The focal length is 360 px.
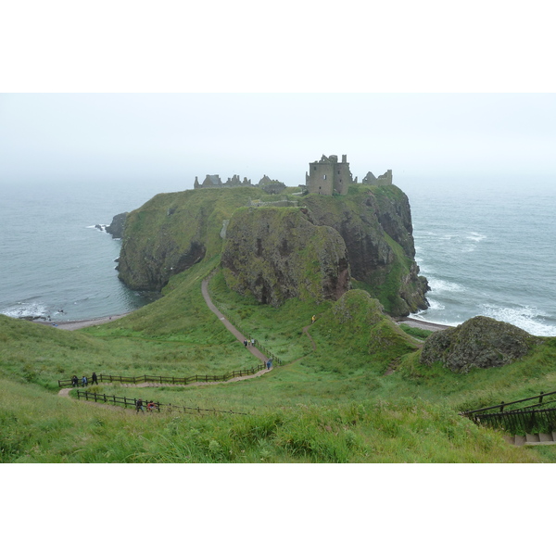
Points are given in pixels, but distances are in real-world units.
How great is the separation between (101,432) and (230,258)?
5381 centimetres

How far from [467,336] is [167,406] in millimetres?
20653

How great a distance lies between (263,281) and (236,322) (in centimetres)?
1077

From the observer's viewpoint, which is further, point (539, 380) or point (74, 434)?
point (539, 380)

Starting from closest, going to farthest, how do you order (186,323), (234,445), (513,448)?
1. (234,445)
2. (513,448)
3. (186,323)

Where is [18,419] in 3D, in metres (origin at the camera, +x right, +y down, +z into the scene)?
(-9.26, 5.05, 12.77)

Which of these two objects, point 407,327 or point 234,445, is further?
point 407,327

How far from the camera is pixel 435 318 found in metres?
75.2

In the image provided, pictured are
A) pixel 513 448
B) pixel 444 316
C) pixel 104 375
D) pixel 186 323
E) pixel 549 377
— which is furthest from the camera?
pixel 444 316

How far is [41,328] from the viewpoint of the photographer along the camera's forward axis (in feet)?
121

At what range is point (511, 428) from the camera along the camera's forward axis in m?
12.4

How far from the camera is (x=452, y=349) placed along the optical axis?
84.9 ft

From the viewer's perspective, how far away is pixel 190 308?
57.7 metres

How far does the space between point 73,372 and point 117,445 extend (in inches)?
866

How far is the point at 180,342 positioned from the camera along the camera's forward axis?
153 feet

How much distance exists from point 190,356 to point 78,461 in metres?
30.7

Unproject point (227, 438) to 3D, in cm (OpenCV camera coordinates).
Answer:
(-115, 365, 811)

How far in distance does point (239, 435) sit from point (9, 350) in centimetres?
2887

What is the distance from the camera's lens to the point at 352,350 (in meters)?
34.8

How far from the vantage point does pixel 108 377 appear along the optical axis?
26.7 metres

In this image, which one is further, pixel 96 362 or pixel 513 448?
pixel 96 362

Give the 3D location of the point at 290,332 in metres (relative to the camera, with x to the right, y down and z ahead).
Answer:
(1.57, 6.82, 44.94)

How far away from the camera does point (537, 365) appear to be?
20.8 m
